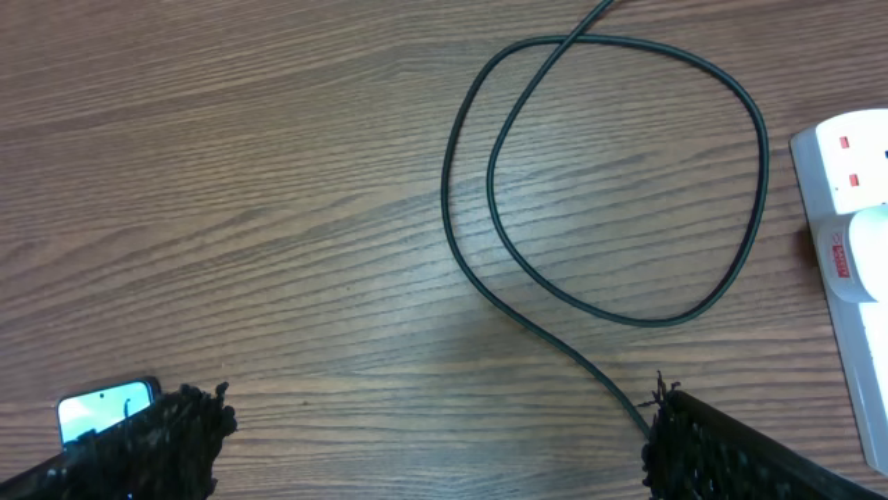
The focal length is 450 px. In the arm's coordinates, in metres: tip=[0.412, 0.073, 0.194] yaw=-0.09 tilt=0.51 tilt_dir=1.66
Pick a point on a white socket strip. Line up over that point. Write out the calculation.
White socket strip: at (849, 209)
Where the gripper would land: (471, 324)
Gap right in the image ≈ 0.212 m
Gap up in the image ≈ 0.070 m
Image right, in the arm's axes = (cos(yaw), sin(yaw)) = (cos(-0.09), sin(-0.09)) = (0.996, -0.090)
Image up, in the arm's axes = (-sin(yaw), cos(yaw)) = (0.090, 0.996)
Move = gap right × image right + gap up × image up = 0.212 × (0.996, -0.090) + 0.070 × (0.090, 0.996) = (0.217, 0.051) m
Target = tip + move = (0.412, 0.073) + (0.217, 0.051) = (0.629, 0.124) m
Length of the move = √(0.217² + 0.051²) = 0.223 m
Lined up to begin with (within 0.02 m)? 0.223 ≥ 0.02, so no
